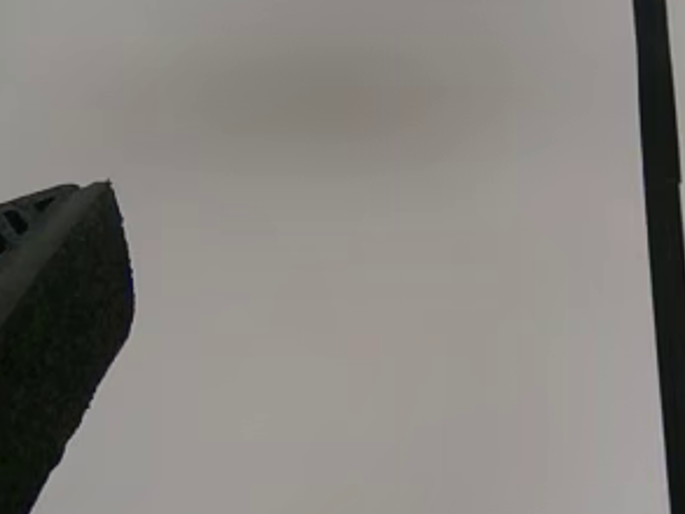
**Question:** In this photo, does the point at (515,199) lie less than 200 millimetres from the point the shot was taken from?
a: No
b: Yes
**Answer:** a

**Question:** What's the depth to the point at (153,510)?
a: 613 millimetres
b: 430 millimetres
**Answer:** b

**Question:** Ranking the point at (118,103) and the point at (658,470) by distance from the camera, which comes out farther?
a: the point at (658,470)
b: the point at (118,103)
**Answer:** b

